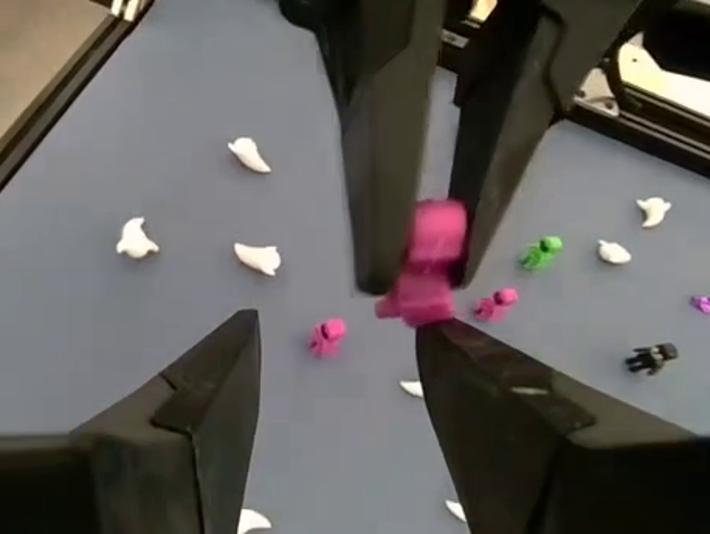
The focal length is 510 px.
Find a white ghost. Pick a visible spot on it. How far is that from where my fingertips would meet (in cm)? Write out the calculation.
Where the fingertips would meet: pixel (337, 339), depth: about 10.9 cm
White ghost: pixel (245, 151), depth: about 37.0 cm
Forward = object depth - fingertip depth = 37.0 - 10.9 = 26.1 cm
Right of the fingertips: about -4.2 cm
Down from the fingertips: about -9.3 cm
Straight-line distance = sqrt(forward^2 + right^2 + down^2) = sqrt(26.1^2 + (-4.2)^2 + (-9.3)^2) = 28.0 cm
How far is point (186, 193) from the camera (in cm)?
34.8
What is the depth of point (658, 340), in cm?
38.3
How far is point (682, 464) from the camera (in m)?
0.044
